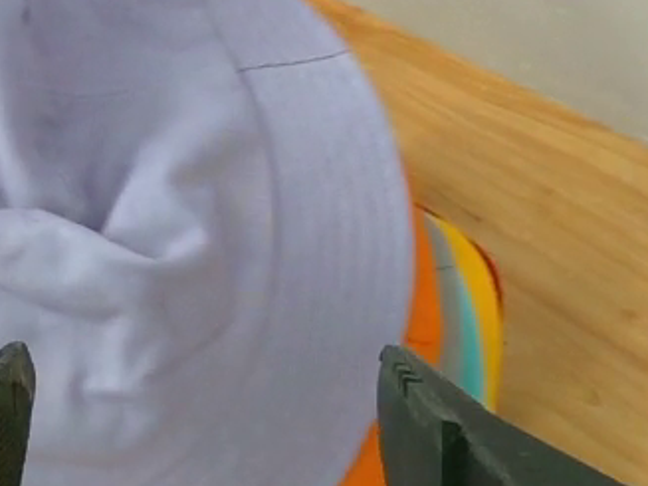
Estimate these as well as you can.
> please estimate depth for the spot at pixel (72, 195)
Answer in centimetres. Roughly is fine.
Approximately 22 cm
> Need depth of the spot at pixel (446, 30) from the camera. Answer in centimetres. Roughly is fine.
Approximately 58 cm
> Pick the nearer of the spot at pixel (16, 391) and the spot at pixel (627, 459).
The spot at pixel (16, 391)
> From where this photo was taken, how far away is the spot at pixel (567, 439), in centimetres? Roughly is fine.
Approximately 45 cm
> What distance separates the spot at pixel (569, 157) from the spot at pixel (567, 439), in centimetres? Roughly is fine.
Approximately 18 cm
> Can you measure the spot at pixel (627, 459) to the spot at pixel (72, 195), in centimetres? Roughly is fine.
Approximately 33 cm
